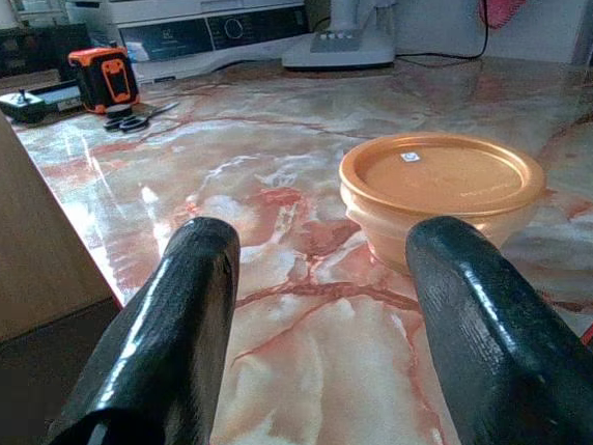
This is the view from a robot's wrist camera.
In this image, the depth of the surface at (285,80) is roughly 75.4 centimetres.
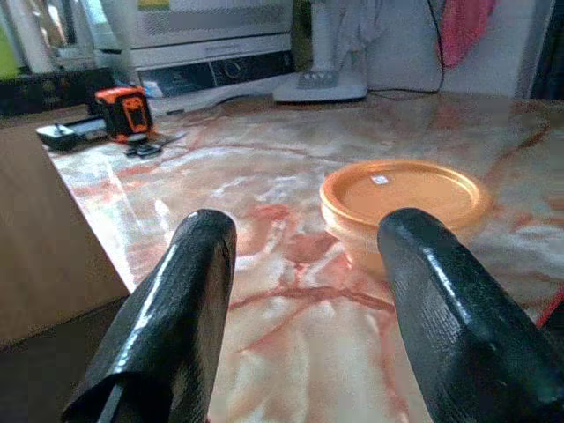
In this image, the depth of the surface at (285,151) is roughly 53.0 centimetres.
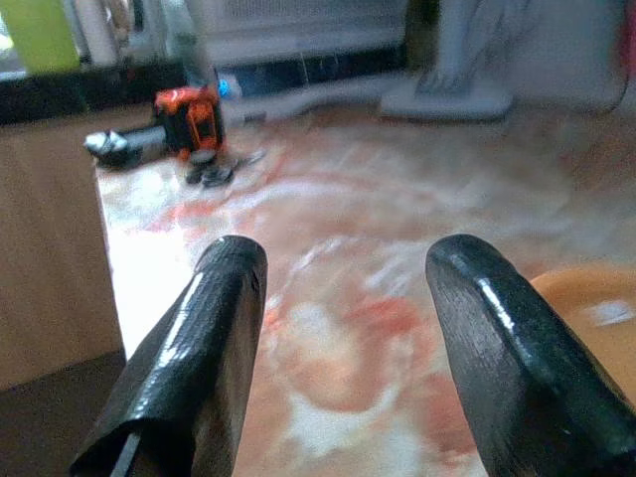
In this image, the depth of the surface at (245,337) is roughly 8.0 centimetres.
